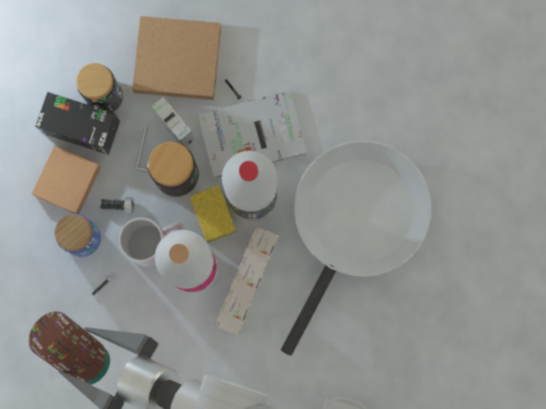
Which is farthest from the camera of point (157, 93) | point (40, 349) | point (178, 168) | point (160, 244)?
point (157, 93)

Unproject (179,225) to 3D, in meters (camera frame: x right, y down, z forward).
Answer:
(-0.160, 0.036, 2.004)

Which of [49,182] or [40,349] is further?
[49,182]

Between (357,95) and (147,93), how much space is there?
1.246 ft

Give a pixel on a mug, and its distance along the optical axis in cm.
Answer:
(143, 239), 207.8 cm

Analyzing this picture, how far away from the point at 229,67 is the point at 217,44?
2.00 inches

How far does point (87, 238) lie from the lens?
6.507 ft

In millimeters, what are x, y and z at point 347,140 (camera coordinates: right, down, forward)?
(134, -116, 2105)

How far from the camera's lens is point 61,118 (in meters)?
2.035

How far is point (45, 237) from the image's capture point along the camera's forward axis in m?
2.084

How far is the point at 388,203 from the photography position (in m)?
2.086

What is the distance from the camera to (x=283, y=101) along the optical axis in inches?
82.74

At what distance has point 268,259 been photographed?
204.0cm

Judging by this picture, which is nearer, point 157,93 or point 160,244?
point 160,244

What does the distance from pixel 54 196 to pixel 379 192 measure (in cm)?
57.5

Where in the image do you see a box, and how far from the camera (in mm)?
(173, 122), 2024 mm

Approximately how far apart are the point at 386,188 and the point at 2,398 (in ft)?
2.530

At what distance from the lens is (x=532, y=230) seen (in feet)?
6.835

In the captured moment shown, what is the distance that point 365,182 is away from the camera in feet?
6.860
